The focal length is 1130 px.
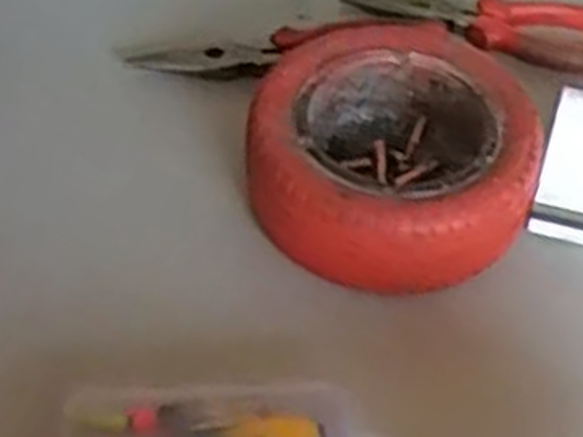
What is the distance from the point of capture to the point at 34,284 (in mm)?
558

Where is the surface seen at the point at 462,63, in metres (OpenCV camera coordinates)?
(0.089, -0.081, 0.586)

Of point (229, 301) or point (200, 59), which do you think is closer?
point (229, 301)

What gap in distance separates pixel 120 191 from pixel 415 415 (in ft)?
0.63

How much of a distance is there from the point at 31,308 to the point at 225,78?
17.9cm

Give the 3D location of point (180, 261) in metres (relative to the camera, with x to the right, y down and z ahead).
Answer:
(-0.056, 0.022, 0.585)

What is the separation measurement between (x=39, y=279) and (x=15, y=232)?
0.03m

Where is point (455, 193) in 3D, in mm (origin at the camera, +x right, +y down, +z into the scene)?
(78, -12, 532)

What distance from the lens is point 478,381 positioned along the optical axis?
1.804ft

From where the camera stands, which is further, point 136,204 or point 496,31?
point 496,31

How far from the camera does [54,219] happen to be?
583mm

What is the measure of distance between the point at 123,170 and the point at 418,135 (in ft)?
0.52

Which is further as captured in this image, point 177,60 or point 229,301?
point 177,60

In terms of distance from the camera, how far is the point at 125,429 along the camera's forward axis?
0.50 m

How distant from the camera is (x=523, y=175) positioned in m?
0.55

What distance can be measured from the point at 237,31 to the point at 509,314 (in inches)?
9.09

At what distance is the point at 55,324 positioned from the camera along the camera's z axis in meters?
0.55

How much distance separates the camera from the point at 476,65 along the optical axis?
0.59 m

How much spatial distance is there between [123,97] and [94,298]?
0.12m

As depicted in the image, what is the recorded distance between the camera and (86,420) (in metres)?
0.50

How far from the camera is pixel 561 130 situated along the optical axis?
576 mm
